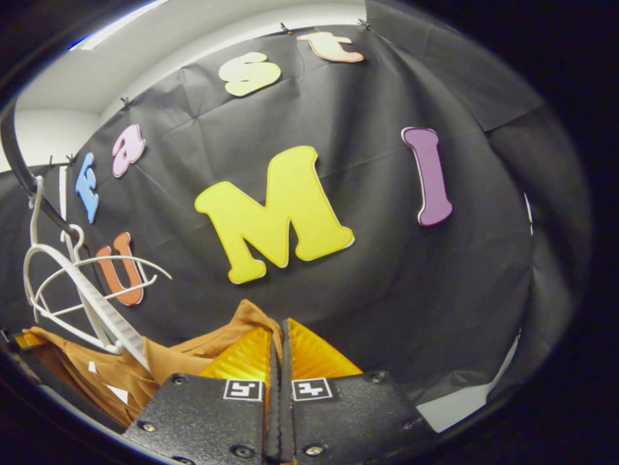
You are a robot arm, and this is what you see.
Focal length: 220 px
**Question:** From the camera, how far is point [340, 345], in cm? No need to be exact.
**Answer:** 53 cm

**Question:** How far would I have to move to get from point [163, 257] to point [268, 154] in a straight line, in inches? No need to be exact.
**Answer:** 19 in

